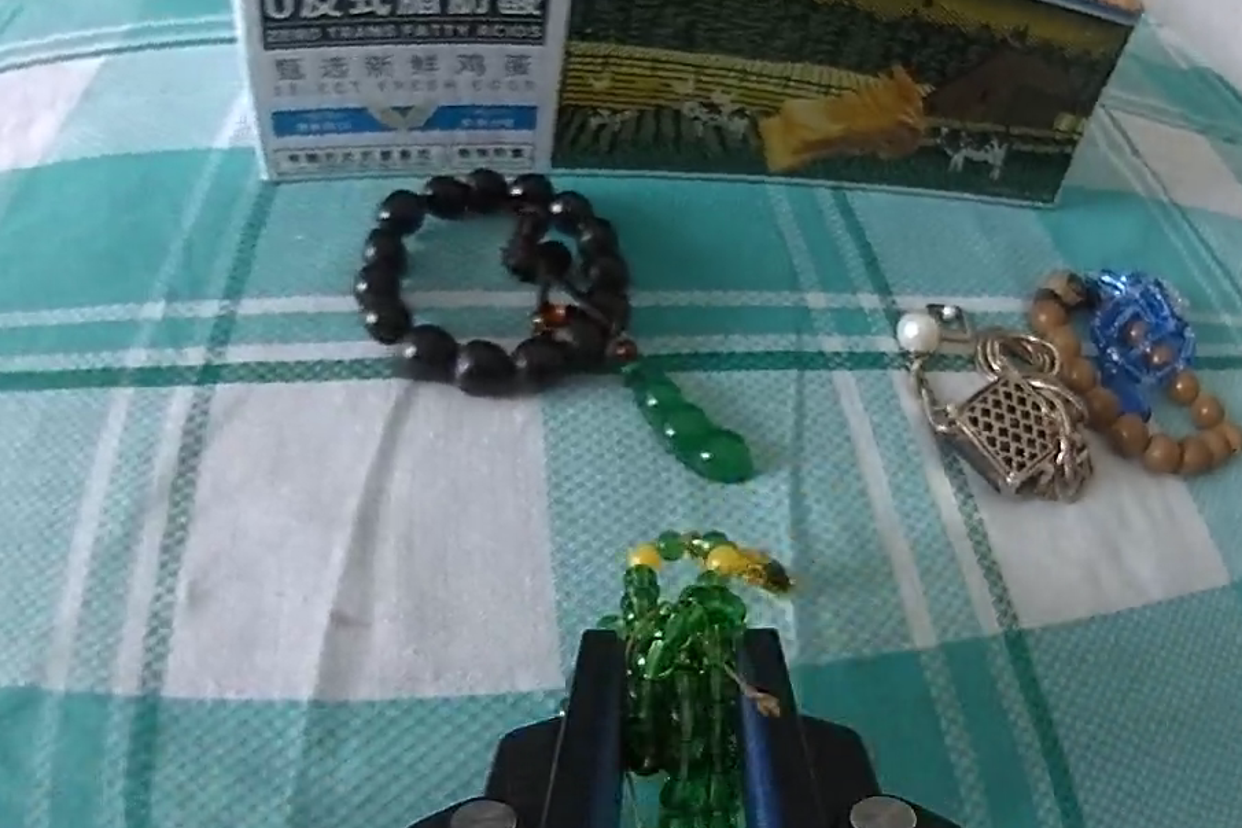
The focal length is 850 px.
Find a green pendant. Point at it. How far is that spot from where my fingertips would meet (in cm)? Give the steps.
Where the fingertips would meet: at (671, 661), depth ≈ 13.1 cm
Green pendant: at (692, 424), depth ≈ 18.5 cm
Forward = object depth - fingertip depth = 18.5 - 13.1 = 5.4 cm
Right of the fingertips ≈ 0.5 cm
Down from the fingertips ≈ -3.8 cm
Straight-line distance = √(forward² + right² + down²) = √(5.4² + 0.5² + (-3.8)²) = 6.6 cm
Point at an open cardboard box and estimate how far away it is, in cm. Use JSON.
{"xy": [681, 52], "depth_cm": 21.4}
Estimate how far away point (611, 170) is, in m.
0.24
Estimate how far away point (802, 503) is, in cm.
18.3
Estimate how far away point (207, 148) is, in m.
0.23
